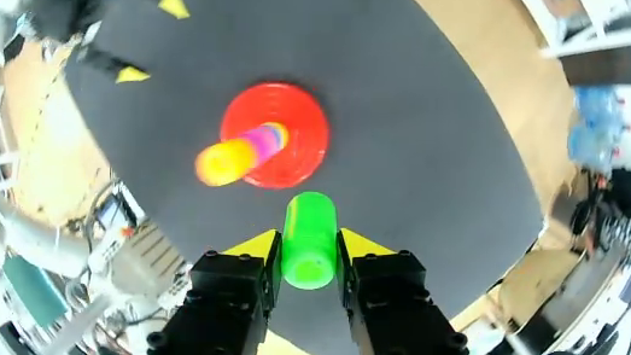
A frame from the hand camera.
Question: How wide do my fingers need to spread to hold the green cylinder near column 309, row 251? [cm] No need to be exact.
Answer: Approximately 2 cm.

